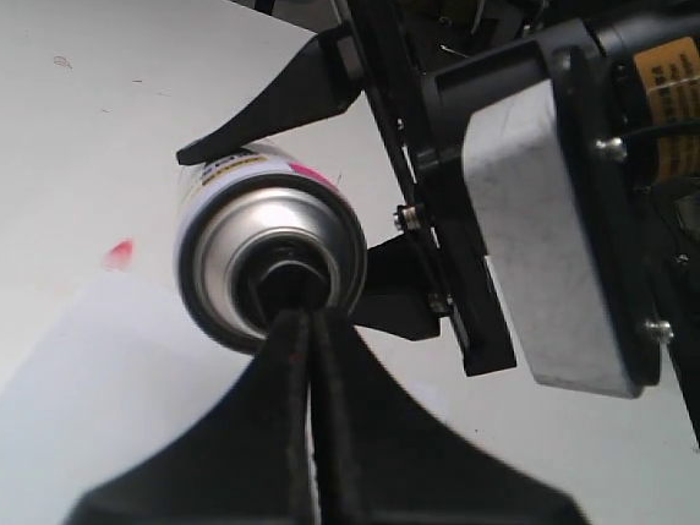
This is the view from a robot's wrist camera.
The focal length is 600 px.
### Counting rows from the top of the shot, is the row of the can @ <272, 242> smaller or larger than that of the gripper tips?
Smaller.

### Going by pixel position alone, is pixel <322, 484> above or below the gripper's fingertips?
Below.

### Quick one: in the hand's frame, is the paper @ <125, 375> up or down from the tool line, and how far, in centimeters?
Down by 12.3 centimeters.

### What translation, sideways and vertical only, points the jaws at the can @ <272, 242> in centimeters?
Left by 1.1 centimeters; up by 0.8 centimeters.

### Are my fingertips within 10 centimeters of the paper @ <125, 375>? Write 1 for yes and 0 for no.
0

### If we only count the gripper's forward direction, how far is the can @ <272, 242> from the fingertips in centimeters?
Approx. 4.8 centimeters.

